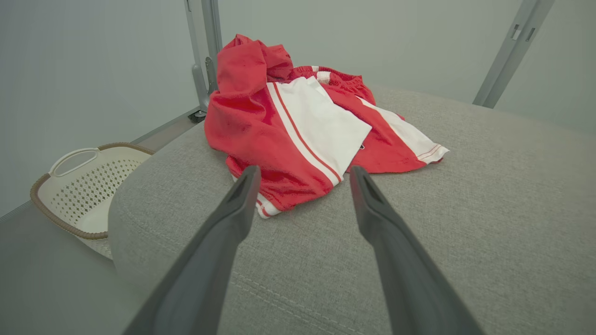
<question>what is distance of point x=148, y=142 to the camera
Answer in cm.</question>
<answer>81.9 cm</answer>
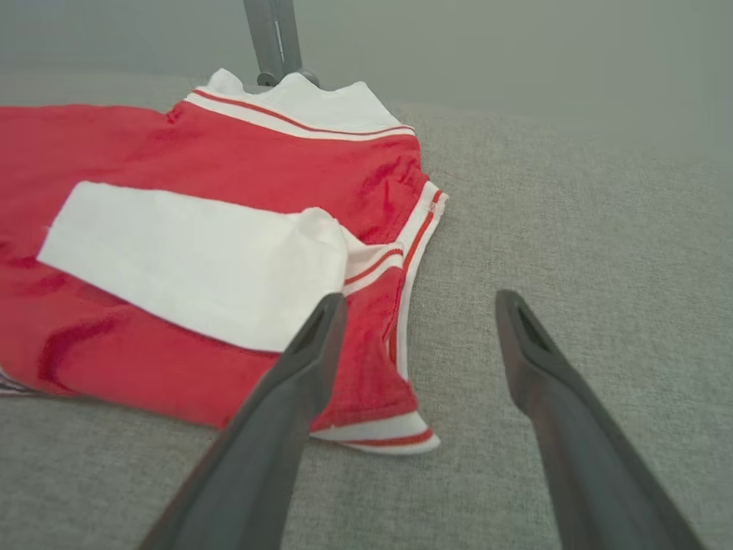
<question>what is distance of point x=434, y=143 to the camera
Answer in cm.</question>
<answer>27.1 cm</answer>
